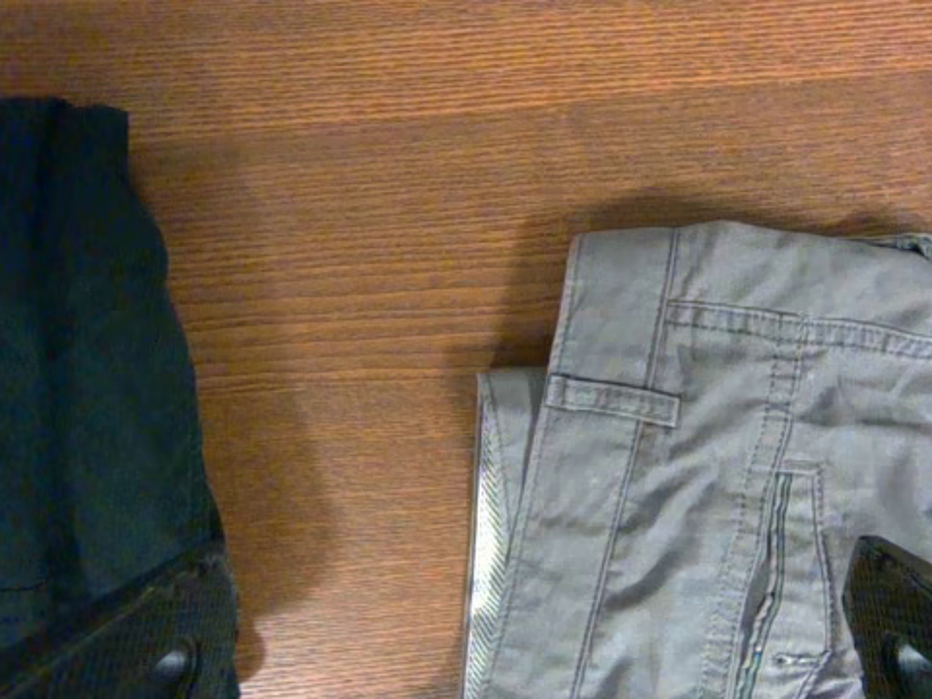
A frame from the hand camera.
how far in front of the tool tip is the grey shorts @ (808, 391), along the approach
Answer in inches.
That'd be 5.2 in.
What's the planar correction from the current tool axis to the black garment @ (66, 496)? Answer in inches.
It's 6.2 in left and 2.4 in down.
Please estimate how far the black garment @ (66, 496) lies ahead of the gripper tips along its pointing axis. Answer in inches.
Close to 3.6 in.
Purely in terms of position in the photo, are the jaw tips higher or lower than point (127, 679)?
In the photo, the jaw tips appear higher than point (127, 679).
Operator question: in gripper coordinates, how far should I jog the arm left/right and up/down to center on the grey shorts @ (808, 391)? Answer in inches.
Shift 3.9 in right and 1.7 in down.
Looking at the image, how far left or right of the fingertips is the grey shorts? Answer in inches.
From here, 3.9 in right.
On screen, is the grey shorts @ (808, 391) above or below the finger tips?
The grey shorts @ (808, 391) appears above the finger tips in the photo.
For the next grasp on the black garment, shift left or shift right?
Left.
